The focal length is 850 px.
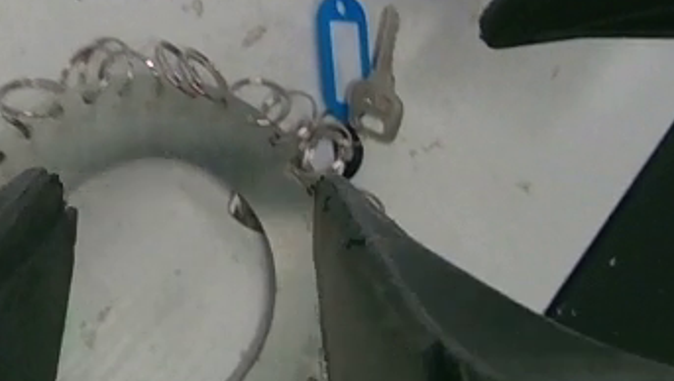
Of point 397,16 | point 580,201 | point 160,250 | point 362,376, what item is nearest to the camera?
point 362,376

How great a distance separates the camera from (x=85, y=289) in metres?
0.273

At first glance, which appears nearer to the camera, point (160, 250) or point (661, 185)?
point (160, 250)

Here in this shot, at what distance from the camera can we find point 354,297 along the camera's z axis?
0.109m

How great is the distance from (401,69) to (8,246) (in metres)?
0.238

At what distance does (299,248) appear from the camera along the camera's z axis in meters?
0.307

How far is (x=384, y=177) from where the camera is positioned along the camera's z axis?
0.324 m

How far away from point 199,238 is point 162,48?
0.067m

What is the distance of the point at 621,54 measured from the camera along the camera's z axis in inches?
14.91

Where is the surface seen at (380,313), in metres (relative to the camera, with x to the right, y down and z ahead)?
(0.004, 0.013, 0.093)

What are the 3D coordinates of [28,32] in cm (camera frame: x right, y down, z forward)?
(-10.2, -5.2, 26.7)

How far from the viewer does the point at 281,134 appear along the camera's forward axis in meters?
0.305

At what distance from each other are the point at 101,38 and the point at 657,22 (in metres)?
0.173

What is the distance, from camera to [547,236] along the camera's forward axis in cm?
35.6

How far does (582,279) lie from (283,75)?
0.488 ft

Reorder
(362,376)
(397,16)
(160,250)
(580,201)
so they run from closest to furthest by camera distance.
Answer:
(362,376) < (160,250) < (397,16) < (580,201)

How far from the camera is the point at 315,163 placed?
31.1 centimetres

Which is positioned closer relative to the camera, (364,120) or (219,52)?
(219,52)

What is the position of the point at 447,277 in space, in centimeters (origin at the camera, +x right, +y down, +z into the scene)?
(1.2, 1.0, 10.0)

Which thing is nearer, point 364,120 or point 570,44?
point 364,120

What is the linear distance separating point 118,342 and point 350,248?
0.183 m

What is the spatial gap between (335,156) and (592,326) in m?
0.129

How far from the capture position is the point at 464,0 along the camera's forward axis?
345mm
